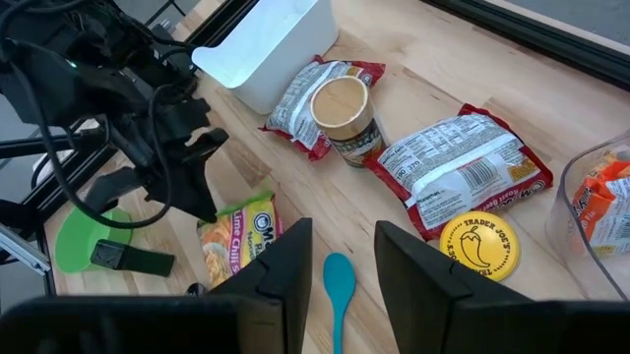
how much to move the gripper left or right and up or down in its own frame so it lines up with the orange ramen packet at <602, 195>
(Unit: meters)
right 0.172 meters, then down 0.025 meters
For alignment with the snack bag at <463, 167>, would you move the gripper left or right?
right
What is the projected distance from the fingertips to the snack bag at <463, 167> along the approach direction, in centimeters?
about 18.3 centimeters
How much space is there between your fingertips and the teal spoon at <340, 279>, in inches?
about 9.9 inches
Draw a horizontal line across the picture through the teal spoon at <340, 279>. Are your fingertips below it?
no
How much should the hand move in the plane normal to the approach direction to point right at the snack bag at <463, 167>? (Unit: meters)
right 0.125 meters, then down 0.037 meters
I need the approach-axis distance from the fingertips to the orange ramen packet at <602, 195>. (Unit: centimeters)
about 9.1 centimeters
